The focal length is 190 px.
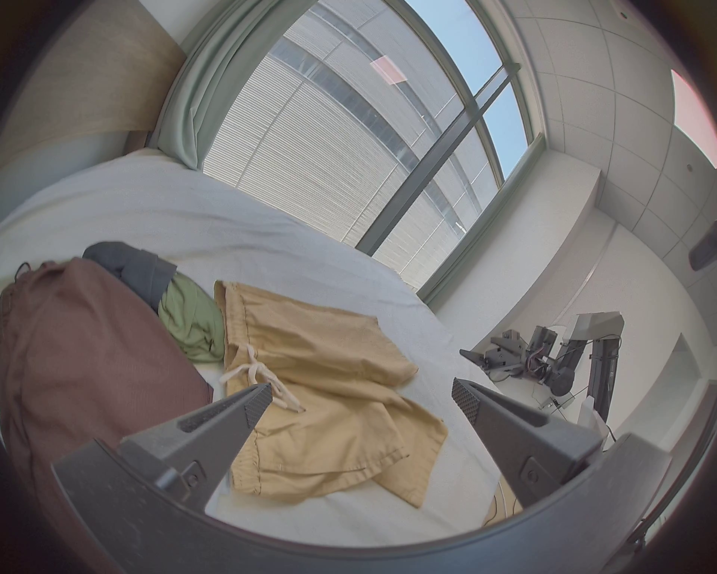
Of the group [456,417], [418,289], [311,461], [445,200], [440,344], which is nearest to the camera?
[311,461]

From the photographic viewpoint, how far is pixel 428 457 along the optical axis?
29.0 cm

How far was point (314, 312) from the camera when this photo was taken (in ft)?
1.50

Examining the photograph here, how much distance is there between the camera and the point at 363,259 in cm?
130.9

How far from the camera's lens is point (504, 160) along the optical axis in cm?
161.8

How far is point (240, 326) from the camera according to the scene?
249 millimetres

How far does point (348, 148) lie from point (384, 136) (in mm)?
295

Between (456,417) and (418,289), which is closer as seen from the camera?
(456,417)

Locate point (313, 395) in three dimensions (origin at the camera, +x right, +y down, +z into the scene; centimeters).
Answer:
(-6.8, 16.7, 27.0)

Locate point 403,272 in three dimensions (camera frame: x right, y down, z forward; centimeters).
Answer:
(47.4, -14.9, 196.6)

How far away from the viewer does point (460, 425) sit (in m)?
0.43

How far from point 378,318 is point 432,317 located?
0.74 m

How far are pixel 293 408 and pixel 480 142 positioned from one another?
234.2cm

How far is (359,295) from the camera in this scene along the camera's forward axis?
738 millimetres

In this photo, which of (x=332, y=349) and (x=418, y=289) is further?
(x=418, y=289)

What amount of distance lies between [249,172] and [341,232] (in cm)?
78.3

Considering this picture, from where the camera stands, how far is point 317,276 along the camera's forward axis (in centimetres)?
64.0

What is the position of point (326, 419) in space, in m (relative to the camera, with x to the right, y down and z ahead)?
(-0.045, 0.188, 0.240)

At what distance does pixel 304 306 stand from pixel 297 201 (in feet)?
3.21

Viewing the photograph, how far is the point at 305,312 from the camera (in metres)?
0.42

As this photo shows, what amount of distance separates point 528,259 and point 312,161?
2136 millimetres

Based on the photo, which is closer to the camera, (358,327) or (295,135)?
(358,327)

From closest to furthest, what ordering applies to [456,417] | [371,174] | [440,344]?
[456,417] < [440,344] < [371,174]
